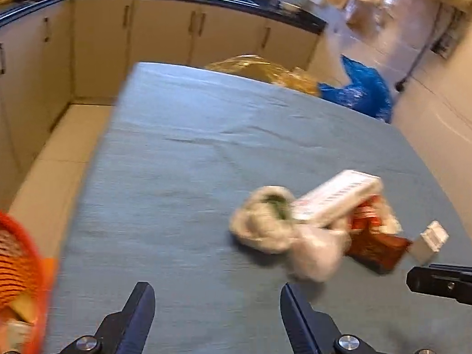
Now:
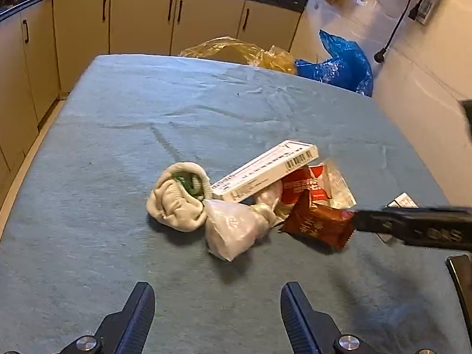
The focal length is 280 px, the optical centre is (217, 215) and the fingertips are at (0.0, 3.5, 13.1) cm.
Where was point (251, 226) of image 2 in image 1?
[335, 250]
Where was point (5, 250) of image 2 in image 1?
[71, 265]
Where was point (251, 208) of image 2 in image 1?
[332, 234]
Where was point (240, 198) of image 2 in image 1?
[320, 224]
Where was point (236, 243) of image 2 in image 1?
[325, 267]
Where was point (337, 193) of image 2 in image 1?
[385, 219]
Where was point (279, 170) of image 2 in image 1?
[352, 198]
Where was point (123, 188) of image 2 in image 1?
[196, 205]
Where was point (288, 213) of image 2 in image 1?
[353, 238]
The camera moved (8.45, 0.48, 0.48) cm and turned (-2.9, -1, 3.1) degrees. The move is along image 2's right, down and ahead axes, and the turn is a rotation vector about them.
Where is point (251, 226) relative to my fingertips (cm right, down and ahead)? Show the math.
Match in image 1: (335, 250)
Lens distortion: too large to triangulate
Estimated depth ≈ 23.1 cm
Right of the camera = (x − centre x) × depth / focal length = (251 − 217) × 23.1 / 280 = 2.8 cm
Down from the camera = (y − centre y) × depth / focal length = (226 − 215) × 23.1 / 280 = 0.9 cm
Offset = (right, down, depth) − fingertips = (2.8, 0.9, 23.1) − (0.0, 3.5, 13.1) = (2.8, -2.6, 10.0) cm
Between the fingers? no
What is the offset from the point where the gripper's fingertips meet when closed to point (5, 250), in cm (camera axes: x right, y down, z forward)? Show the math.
Match in image 1: (71, 265)
Lens distortion: too large to triangulate
Estimated depth ≈ 20.9 cm
Right of the camera ≈ -20.4 cm
Down from the camera ≈ 3.4 cm
Offset = (right, down, depth) − fingertips = (-20.4, 3.4, 20.9) − (0.0, 3.5, 13.1) = (-20.4, -0.1, 7.8) cm
Between the fingers? no
